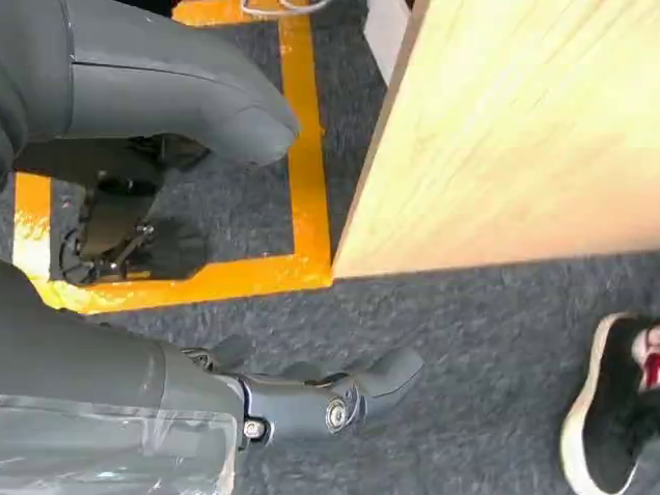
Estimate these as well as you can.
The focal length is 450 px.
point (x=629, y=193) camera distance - 46.0 cm.
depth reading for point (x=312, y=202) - 78.8 cm.
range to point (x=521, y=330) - 76.0 cm.
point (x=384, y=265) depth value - 68.8 cm.
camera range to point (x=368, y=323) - 74.4 cm.
